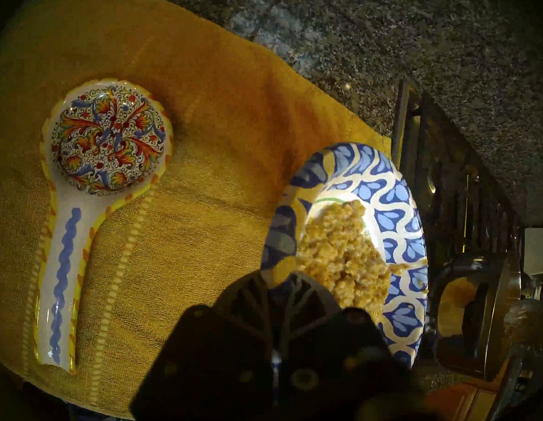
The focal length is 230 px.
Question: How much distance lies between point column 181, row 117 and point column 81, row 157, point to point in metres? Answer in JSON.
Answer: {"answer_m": 0.096}

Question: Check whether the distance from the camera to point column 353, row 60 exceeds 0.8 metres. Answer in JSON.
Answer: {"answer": false}

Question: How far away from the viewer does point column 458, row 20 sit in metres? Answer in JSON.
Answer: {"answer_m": 0.258}

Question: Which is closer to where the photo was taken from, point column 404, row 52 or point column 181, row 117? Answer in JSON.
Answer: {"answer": "point column 181, row 117"}

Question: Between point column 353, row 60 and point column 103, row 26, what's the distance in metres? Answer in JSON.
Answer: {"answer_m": 0.351}

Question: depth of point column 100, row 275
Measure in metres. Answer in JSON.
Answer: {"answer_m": 0.171}

